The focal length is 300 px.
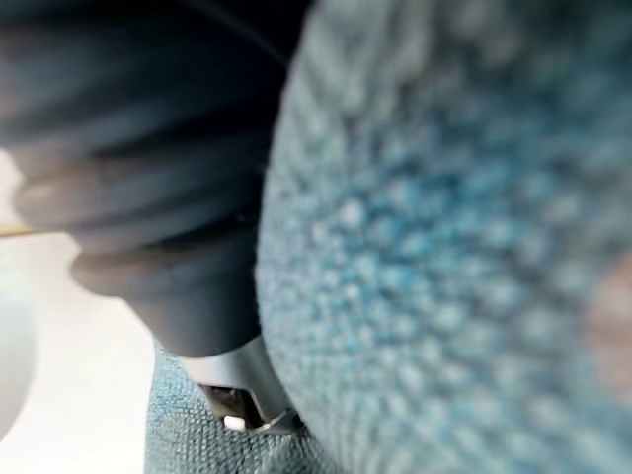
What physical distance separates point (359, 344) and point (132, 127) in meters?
0.043

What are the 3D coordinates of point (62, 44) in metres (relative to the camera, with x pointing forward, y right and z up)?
(0.034, -0.028, 0.024)

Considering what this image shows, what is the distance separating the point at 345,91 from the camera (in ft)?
0.111

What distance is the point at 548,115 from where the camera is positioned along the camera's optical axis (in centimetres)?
2.6

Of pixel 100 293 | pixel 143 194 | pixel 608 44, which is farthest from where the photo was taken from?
pixel 100 293

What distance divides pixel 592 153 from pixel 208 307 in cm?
5.7

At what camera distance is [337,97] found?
3.5 cm

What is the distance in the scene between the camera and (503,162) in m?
0.029

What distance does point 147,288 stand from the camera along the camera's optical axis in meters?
0.053

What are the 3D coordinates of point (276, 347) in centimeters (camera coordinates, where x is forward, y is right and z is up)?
(5.4, -0.6, -1.8)

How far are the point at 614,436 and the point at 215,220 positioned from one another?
2.22 inches

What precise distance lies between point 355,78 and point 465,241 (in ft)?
0.070

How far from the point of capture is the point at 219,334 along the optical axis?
0.205ft

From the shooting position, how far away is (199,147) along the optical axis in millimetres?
45

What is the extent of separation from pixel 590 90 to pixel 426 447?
40mm

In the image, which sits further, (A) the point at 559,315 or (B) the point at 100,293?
(B) the point at 100,293

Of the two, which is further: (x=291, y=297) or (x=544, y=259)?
(x=291, y=297)

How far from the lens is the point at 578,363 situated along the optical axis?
0.027m

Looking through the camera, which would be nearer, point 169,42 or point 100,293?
point 169,42

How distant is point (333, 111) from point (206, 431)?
3.42 inches

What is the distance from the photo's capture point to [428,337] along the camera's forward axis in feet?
0.116

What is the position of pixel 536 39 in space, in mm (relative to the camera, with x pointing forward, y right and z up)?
(25, 19, 18)

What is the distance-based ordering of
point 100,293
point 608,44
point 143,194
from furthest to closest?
point 100,293
point 143,194
point 608,44
